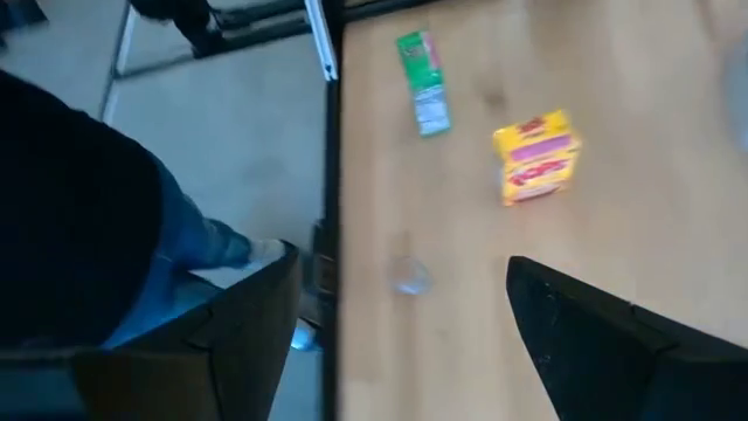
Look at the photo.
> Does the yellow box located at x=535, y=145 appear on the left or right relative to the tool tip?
Right.
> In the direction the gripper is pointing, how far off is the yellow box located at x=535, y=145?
~25.6 centimeters.
